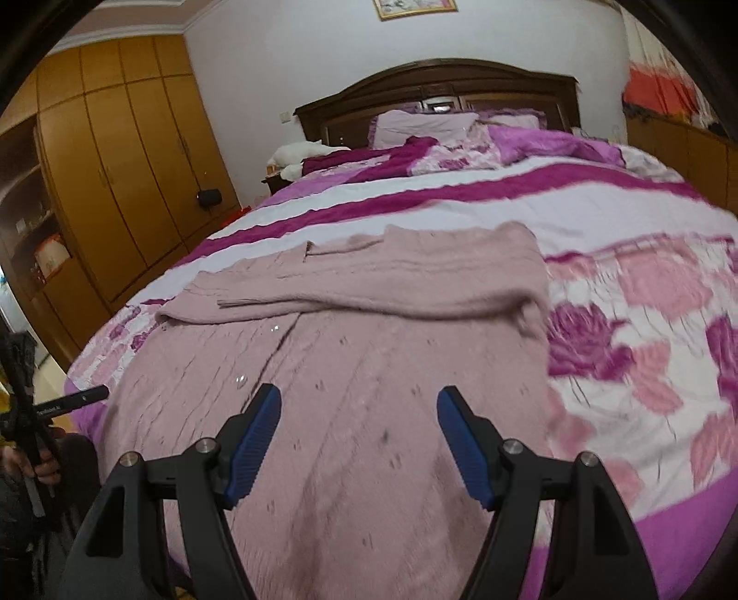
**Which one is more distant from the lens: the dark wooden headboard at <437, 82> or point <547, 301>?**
the dark wooden headboard at <437, 82>

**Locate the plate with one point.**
I can't tell, because I don't see any plate.

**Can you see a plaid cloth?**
no

